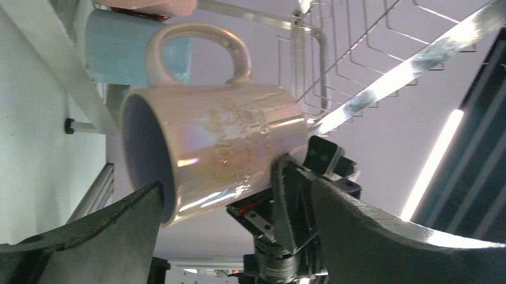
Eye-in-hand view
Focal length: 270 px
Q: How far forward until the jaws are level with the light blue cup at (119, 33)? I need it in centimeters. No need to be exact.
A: 21 centimeters
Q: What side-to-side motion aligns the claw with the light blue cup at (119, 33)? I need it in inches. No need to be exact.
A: left: 5 inches
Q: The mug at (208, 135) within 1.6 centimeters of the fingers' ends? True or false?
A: false
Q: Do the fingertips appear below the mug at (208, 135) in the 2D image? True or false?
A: true
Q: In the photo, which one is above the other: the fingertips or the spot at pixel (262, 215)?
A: the fingertips
